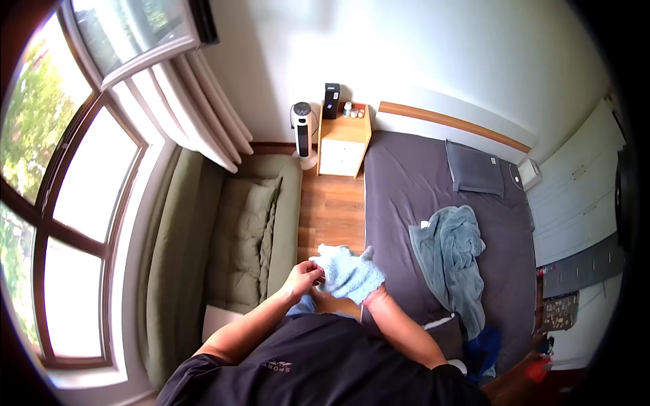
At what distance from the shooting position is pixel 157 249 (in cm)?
82.2

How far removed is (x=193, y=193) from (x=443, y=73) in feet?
8.820

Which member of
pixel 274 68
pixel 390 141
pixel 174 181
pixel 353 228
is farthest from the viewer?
pixel 353 228

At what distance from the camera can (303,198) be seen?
170.3 cm

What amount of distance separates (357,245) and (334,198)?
42.4 centimetres

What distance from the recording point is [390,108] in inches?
48.56

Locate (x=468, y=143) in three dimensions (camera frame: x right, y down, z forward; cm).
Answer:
(133.9, -48.5, 139.9)

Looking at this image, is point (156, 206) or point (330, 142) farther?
point (330, 142)

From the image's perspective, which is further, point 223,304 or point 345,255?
point 223,304

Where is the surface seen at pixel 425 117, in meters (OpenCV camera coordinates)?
(0.797, -0.590, 1.269)

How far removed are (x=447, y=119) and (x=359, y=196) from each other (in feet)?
3.111

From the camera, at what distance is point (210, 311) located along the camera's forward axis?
1147 millimetres

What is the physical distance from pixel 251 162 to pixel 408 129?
1182mm

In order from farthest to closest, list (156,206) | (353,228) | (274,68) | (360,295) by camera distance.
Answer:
1. (353,228)
2. (274,68)
3. (156,206)
4. (360,295)

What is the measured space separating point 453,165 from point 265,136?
1475mm

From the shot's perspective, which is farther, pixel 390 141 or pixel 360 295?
pixel 390 141

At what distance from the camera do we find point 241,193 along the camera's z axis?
144.5 cm

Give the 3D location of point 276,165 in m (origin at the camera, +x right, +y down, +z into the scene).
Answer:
(-0.296, -0.257, 1.579)

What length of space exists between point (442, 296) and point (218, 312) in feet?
4.714

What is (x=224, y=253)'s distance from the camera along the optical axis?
1.311 m

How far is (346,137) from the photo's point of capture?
1.345 m

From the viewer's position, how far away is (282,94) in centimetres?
130.4

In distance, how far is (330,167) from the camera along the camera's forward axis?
1610 mm
